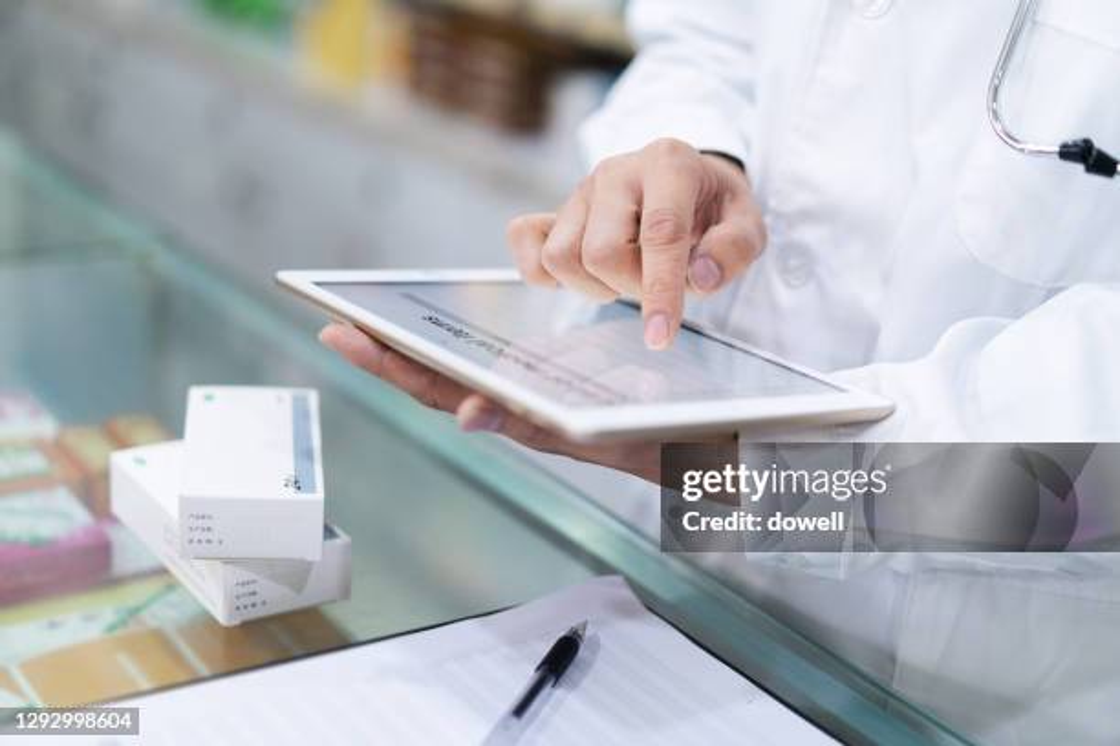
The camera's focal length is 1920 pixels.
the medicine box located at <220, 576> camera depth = 753mm
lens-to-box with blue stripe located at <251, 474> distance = 764mm
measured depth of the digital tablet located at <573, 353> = 749mm
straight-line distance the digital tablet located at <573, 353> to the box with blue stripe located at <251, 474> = 137mm
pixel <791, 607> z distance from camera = 816mm
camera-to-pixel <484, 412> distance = 699mm
